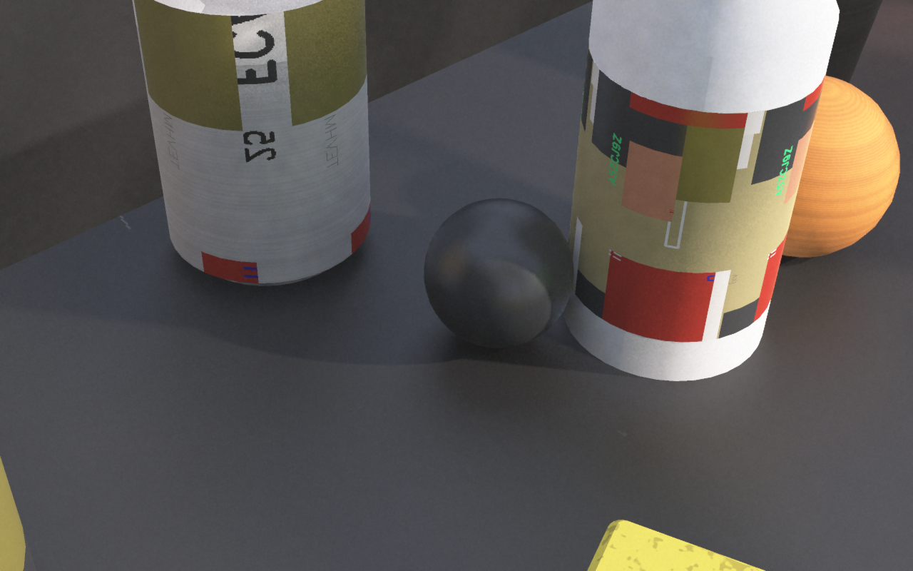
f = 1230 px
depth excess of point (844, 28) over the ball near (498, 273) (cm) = 8.7
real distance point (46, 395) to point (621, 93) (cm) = 17.7
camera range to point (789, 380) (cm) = 35.2
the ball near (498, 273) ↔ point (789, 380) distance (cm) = 9.1
